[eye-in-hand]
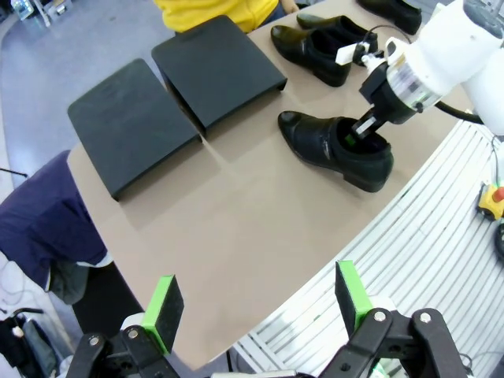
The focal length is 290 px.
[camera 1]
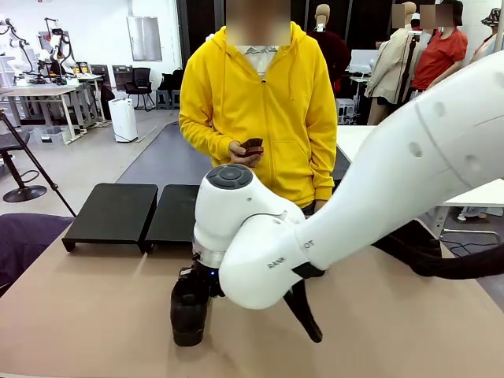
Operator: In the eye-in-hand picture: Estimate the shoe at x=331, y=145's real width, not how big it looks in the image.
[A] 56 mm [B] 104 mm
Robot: [B]
